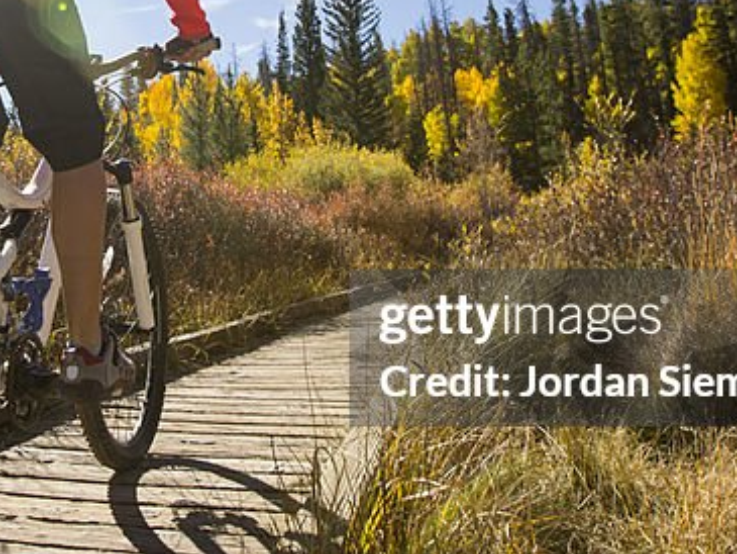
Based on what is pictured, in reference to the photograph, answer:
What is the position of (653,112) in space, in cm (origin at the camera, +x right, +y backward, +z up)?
(1879, -6498, 1194)

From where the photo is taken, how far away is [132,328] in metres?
3.08

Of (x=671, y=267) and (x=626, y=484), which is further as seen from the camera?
(x=671, y=267)

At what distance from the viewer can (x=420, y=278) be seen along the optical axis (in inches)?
361

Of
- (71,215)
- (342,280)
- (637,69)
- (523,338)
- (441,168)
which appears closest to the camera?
(71,215)

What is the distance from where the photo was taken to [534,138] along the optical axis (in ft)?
215

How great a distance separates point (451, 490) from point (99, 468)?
1.24 meters

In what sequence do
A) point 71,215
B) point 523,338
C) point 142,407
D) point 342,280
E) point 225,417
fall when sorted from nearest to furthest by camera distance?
point 71,215, point 142,407, point 225,417, point 523,338, point 342,280

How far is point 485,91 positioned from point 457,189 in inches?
2241

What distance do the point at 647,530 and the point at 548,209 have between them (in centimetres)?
494

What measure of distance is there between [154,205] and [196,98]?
10.4 metres

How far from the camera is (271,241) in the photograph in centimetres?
924

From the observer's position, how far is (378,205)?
1473 centimetres

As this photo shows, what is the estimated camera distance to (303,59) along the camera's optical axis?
59.0 m

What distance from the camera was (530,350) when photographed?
4908 mm

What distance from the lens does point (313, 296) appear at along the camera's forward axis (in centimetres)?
850

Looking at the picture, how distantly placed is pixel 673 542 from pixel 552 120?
205 feet

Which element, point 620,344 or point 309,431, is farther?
point 620,344

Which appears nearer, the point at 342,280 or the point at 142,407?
the point at 142,407

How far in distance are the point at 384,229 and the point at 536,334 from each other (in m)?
9.51

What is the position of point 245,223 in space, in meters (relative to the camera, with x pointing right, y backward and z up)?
(-1.30, -8.90, 0.56)

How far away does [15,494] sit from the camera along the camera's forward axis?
2683 mm

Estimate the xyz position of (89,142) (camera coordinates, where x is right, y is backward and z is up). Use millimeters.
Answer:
(-749, -2197, 355)
